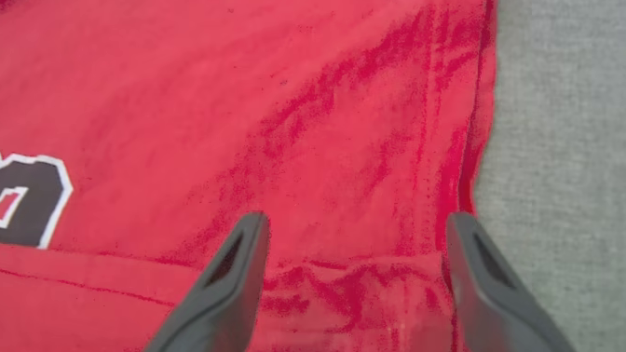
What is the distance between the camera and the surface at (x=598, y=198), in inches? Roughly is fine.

5 in.

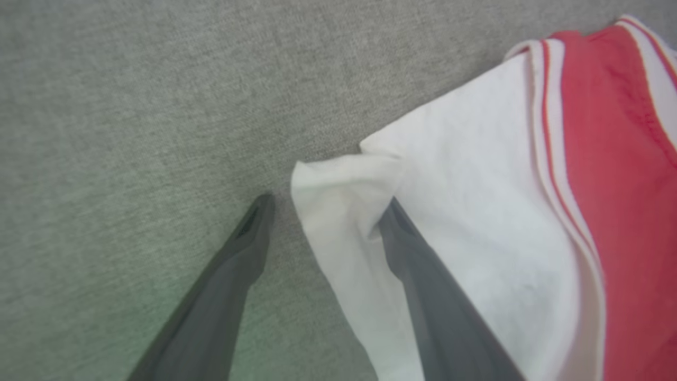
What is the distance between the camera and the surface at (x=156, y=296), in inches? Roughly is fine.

4 in.

